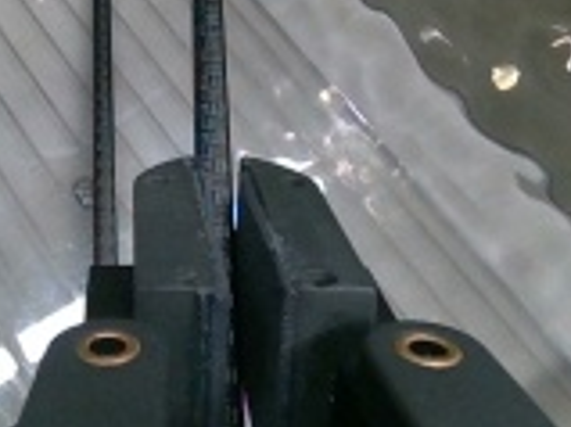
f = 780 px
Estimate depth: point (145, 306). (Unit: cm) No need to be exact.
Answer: Approximately 8 cm
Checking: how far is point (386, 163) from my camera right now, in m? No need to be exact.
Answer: Approximately 0.21 m
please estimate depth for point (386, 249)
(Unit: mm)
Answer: Approximately 198 mm
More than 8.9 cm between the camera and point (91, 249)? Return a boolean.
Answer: True
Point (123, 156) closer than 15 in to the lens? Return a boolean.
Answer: True
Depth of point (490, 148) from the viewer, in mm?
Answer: Approximately 187 mm
